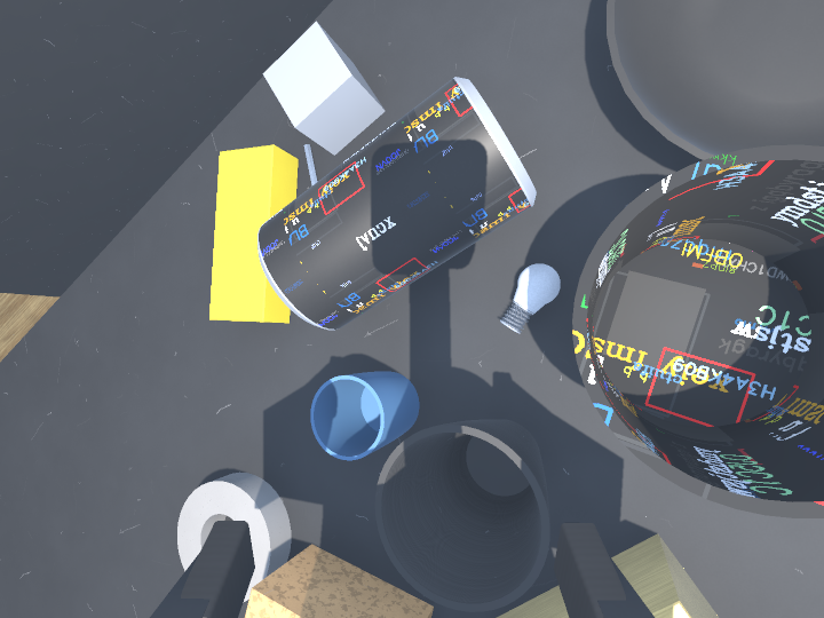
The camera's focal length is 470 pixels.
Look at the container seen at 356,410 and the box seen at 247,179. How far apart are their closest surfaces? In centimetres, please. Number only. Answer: 6
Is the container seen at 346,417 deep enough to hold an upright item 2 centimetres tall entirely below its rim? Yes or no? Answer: Yes.
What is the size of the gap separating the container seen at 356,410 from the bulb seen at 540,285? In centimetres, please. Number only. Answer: 6
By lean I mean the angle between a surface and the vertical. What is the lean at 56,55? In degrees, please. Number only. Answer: 0
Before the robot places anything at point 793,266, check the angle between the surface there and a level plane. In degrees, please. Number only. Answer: 89
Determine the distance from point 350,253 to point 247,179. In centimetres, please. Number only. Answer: 11
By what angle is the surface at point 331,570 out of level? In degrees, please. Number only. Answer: 90
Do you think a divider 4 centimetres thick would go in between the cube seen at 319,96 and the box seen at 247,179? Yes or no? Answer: No.
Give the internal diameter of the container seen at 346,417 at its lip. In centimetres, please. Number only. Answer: 3
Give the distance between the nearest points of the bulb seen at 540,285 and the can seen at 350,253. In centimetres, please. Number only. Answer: 2
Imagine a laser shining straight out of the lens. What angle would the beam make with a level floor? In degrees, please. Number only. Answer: 68
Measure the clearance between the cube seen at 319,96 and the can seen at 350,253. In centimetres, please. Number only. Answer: 4
